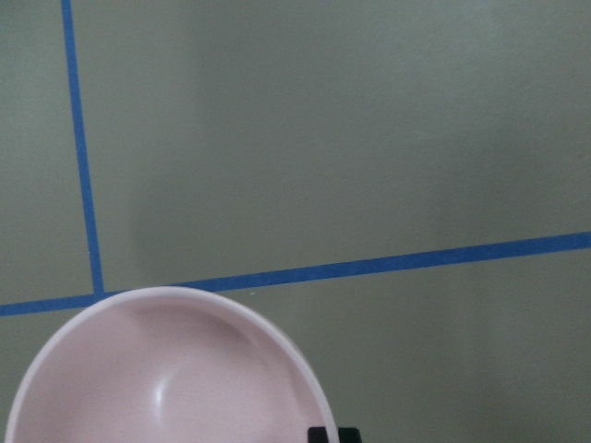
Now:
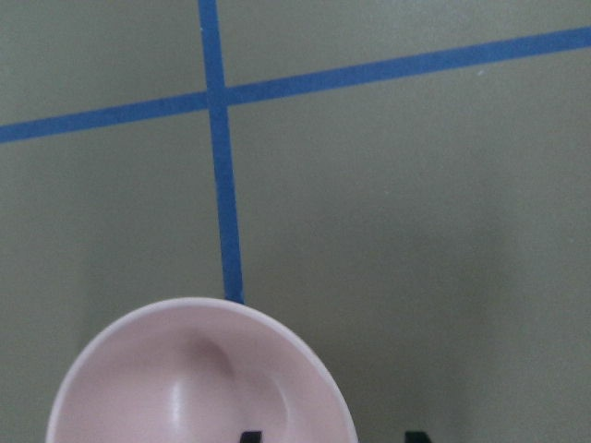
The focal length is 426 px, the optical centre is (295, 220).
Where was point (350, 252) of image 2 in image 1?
hidden
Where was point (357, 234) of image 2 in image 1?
hidden
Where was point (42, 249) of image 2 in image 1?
out of view
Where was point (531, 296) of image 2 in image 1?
out of view
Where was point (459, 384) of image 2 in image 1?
out of view
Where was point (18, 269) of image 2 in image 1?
out of view
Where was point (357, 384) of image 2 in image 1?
out of view
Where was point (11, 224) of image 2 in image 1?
out of view
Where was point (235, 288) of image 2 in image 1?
hidden
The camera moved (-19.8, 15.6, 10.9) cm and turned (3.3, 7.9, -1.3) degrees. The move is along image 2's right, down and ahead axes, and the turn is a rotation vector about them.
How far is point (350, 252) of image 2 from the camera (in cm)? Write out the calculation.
In image 1: hidden, so can't triangulate
Estimated depth ≈ 20.6 cm
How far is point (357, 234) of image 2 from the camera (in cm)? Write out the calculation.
In image 1: hidden, so can't triangulate
Estimated depth ≈ 20.6 cm
